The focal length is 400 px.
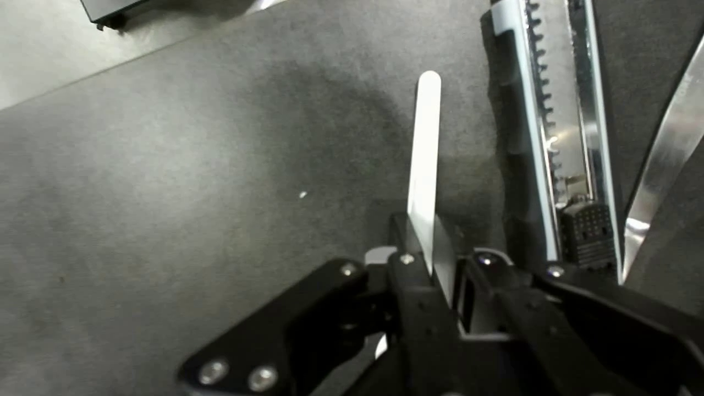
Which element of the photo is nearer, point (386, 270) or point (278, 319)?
point (278, 319)

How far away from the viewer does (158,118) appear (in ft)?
0.529

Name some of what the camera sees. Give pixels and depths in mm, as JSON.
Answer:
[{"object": "utensil", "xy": [425, 126], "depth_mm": 159}, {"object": "knife", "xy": [670, 137], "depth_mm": 160}, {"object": "cutter", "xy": [566, 126], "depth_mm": 141}]

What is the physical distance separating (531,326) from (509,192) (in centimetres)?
8.5

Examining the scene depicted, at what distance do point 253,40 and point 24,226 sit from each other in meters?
0.126

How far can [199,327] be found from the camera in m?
0.183

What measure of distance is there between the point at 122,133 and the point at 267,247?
74 mm

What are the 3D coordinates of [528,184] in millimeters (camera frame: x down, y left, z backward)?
(-5, -65, -150)

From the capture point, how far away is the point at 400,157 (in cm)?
16.4

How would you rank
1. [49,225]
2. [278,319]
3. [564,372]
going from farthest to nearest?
[49,225]
[278,319]
[564,372]

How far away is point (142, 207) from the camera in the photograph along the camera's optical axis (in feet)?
0.558

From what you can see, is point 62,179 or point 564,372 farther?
point 62,179

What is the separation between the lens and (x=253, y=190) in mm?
168

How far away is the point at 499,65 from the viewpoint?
15.4 cm

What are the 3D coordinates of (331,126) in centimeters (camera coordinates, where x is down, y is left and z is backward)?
(-2.8, 0.8, -16.1)

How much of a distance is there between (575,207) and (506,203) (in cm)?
2.8

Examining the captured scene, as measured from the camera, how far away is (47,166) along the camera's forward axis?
0.545 ft

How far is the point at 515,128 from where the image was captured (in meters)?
0.151
